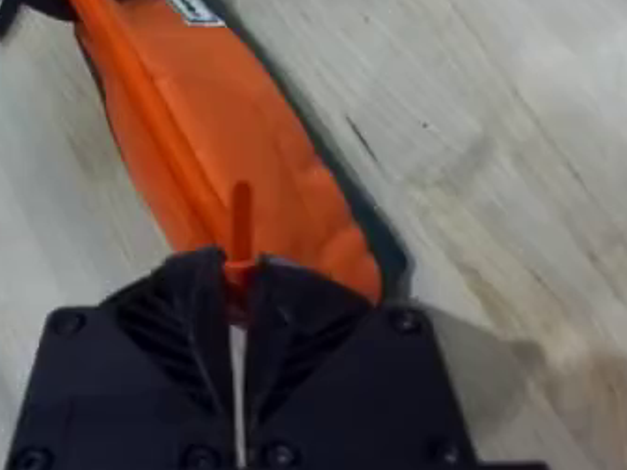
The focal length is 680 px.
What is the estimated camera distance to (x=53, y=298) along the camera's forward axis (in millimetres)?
366

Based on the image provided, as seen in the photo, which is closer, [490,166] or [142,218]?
[490,166]

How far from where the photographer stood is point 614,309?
11.30 inches

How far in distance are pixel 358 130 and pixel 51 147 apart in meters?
0.180

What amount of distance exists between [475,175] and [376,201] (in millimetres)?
44

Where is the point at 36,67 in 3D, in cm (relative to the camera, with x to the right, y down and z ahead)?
(-16.5, -10.0, 38.8)

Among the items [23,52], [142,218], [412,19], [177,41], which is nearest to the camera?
[177,41]

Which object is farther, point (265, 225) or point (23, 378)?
point (23, 378)

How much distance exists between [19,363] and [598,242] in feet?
0.973

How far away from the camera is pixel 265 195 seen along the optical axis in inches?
9.78

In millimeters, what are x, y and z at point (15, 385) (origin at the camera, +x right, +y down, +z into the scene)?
(-166, 85, 366)

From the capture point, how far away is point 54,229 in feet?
1.216

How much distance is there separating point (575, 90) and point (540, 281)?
82 mm

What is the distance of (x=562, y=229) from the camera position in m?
0.296

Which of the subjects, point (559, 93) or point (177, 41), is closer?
point (177, 41)

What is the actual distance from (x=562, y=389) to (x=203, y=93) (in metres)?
0.186

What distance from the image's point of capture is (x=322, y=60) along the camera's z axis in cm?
33.5

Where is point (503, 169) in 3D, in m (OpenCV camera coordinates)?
(0.081, -0.028, 0.305)

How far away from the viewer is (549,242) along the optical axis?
0.297 metres

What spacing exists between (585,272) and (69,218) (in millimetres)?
258

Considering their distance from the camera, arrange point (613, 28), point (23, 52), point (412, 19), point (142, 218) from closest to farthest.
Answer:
point (613, 28) → point (412, 19) → point (142, 218) → point (23, 52)

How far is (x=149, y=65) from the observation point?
258 millimetres

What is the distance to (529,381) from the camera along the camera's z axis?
293 millimetres
